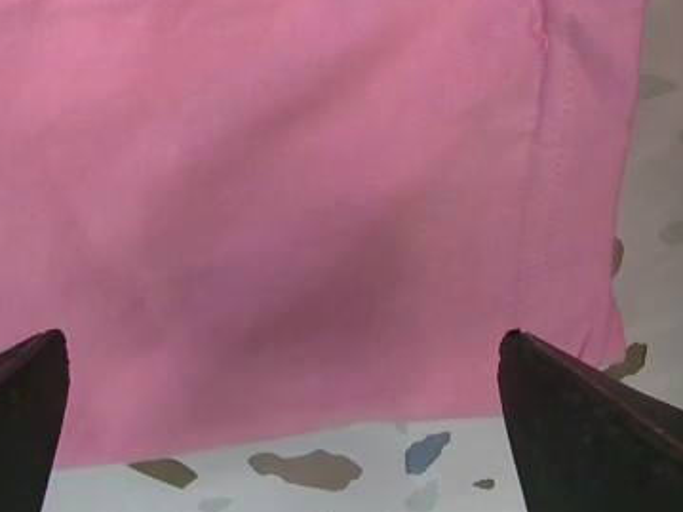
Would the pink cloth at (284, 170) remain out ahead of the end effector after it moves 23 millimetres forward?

Yes.

